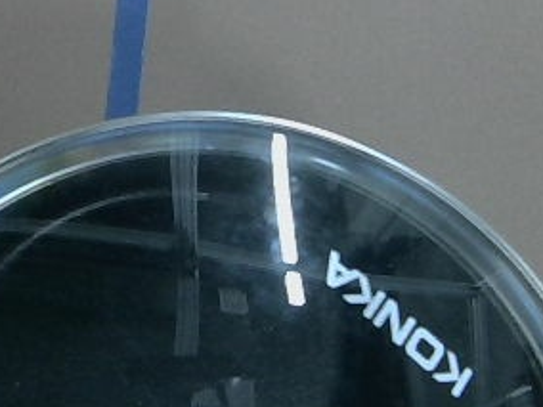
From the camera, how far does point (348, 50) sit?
285 mm

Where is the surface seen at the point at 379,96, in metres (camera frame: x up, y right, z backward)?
(0.034, 0.034, -0.287)

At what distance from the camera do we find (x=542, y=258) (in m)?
0.295

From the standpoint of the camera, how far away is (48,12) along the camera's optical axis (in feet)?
0.888

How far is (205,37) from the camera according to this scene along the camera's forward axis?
278mm

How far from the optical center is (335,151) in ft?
0.765

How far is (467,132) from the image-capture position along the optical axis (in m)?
0.291

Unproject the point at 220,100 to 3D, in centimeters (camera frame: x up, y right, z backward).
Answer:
(3.3, -1.6, -27.9)

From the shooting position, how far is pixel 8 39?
0.882 feet

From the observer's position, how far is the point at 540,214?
0.295 meters

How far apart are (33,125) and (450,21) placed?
13.7 centimetres

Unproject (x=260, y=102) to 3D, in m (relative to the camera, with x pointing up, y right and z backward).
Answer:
(0.032, -0.003, -0.281)

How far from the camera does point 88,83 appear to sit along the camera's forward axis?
10.73 inches

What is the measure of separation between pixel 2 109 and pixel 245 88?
77 millimetres
